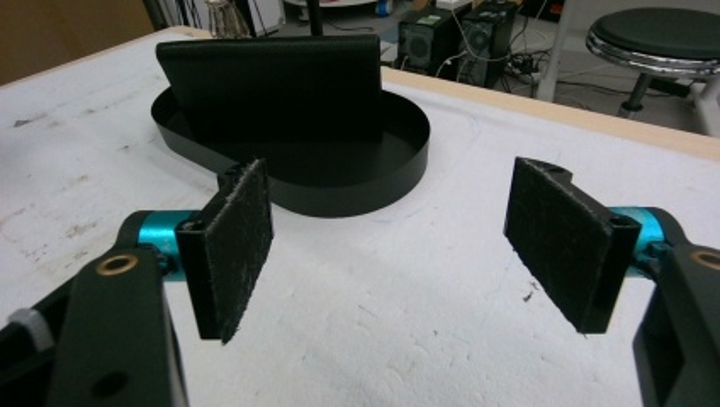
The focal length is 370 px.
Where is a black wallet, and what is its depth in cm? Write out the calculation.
Location: (265, 89)
Endpoints: (173, 93), (380, 87)
Span in the image = √((380 − 173)² + (93 − 87)²) = 207 px
Real span ≈ 18.6 cm
Distance from the camera = focal length × real span ÷ span in the image = 370 × 18.6 ÷ 207 = 33.2 cm
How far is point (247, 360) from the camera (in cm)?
19.8
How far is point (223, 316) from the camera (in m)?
0.079
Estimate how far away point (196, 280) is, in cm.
7.5
